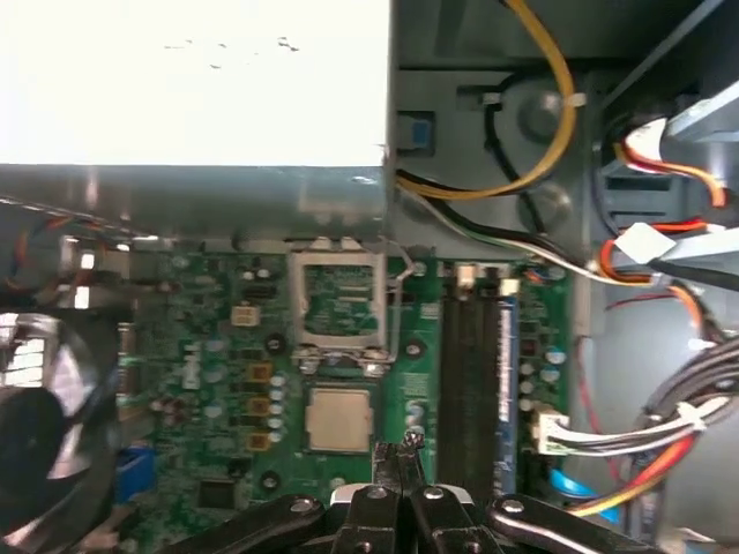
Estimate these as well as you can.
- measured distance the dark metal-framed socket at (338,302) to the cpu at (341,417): 60 millimetres.
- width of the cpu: 35 millimetres.
